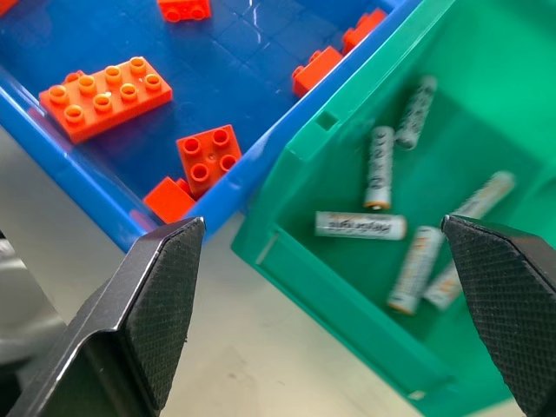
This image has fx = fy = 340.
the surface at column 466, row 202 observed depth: 0.212m.
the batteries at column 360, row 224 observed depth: 0.194m.
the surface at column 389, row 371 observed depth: 0.154m.
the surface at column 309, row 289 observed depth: 0.161m.
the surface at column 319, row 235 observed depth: 0.204m.
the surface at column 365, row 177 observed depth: 0.216m.
